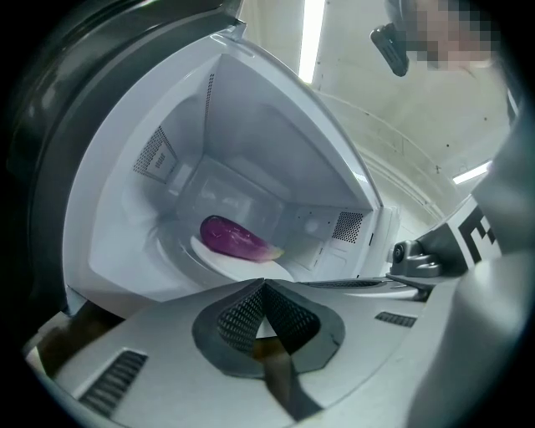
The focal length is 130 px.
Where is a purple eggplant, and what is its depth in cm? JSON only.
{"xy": [221, 235], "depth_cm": 14.8}
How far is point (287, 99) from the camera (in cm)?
8.2
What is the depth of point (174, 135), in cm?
12.2
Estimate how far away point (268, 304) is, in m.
0.092
